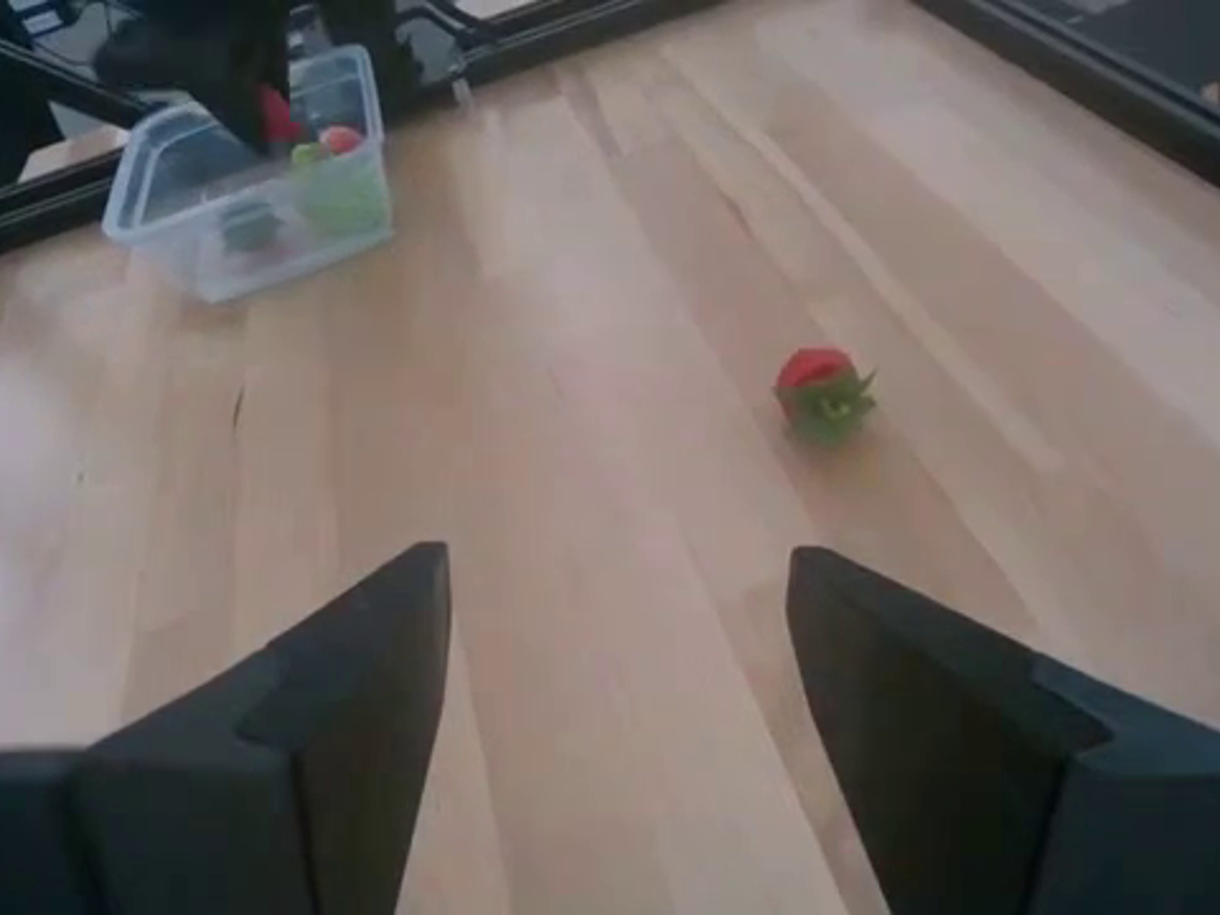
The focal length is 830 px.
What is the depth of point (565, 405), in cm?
38.8
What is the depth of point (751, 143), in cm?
49.9
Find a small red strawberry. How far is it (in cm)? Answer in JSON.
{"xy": [822, 392], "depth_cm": 32.8}
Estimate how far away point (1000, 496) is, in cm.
30.3
